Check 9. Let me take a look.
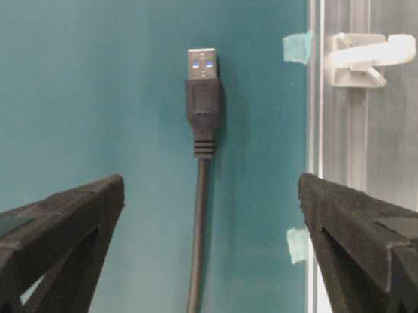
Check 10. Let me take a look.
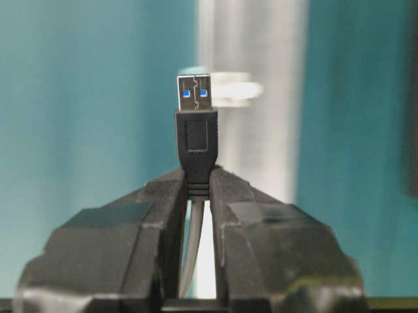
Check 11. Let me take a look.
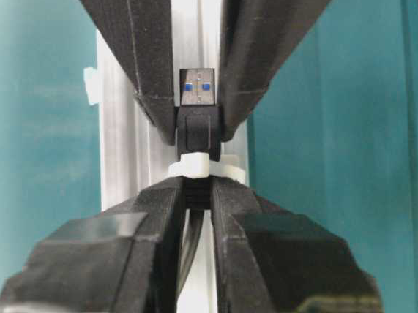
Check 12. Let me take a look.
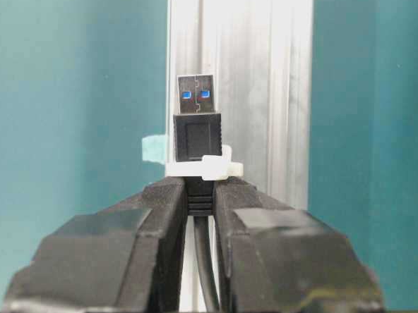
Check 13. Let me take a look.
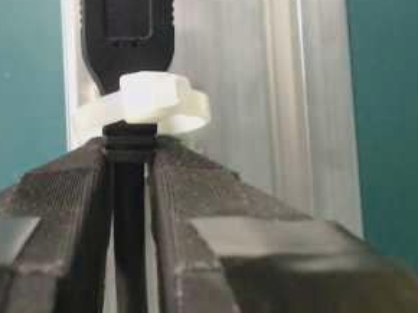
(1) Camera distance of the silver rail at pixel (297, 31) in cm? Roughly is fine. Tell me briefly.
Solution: Looks like 20 centimeters.
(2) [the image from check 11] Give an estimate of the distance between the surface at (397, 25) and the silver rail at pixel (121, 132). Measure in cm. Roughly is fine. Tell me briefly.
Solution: About 15 centimeters, straight-line.
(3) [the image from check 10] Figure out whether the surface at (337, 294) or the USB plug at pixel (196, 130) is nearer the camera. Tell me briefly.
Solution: The surface at (337, 294) is closer.
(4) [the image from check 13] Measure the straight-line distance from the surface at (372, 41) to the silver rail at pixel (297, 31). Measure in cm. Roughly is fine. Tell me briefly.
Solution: 3 centimeters or so.
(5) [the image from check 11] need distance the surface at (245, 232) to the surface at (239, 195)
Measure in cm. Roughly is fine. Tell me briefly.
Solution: The distance is about 3 centimeters.
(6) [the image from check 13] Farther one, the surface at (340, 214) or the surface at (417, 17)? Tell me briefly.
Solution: The surface at (417, 17) is more distant.
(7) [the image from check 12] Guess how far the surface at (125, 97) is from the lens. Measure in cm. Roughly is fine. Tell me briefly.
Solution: Its depth is about 21 centimeters.
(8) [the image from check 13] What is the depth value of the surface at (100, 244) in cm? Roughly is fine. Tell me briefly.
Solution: The surface at (100, 244) sits about 12 centimeters away.
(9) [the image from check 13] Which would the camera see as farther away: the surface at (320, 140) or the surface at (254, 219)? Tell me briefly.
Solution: Looks like the surface at (320, 140).
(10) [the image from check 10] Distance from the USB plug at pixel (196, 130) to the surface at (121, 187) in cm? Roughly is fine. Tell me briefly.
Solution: Estimated: 17 centimeters.
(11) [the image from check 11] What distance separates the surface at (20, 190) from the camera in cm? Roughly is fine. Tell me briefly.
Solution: 21 centimeters or so.
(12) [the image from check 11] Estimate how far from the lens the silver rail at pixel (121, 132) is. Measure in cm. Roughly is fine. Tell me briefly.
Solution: It's about 19 centimeters away.
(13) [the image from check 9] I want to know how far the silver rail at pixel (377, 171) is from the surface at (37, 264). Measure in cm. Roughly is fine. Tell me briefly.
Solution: Roughly 14 centimeters in a straight line.
